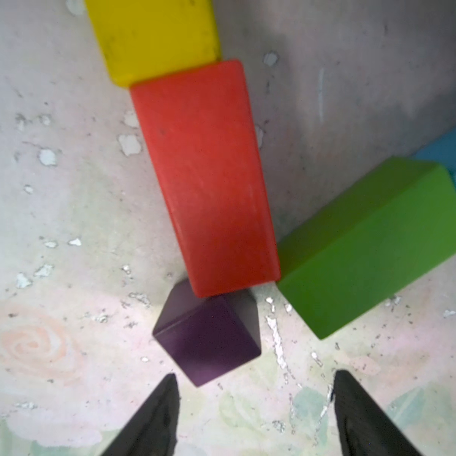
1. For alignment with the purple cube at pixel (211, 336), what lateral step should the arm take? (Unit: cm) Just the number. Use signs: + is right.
-1.4
